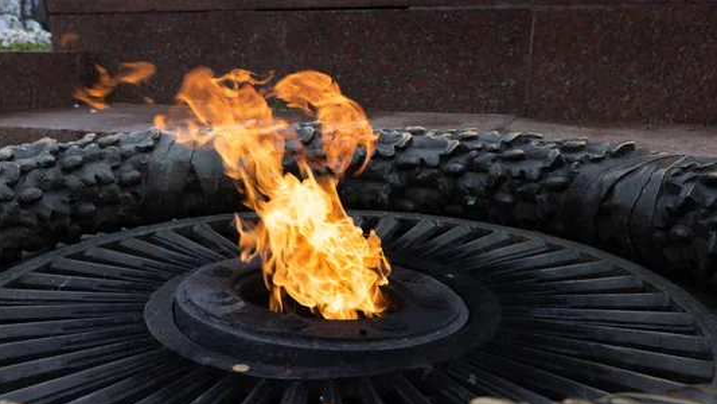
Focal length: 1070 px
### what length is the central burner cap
0.48 m

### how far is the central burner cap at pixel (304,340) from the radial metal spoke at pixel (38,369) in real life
0.37 m

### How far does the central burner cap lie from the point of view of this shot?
1.47 m

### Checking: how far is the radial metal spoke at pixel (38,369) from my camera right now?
1.49 m

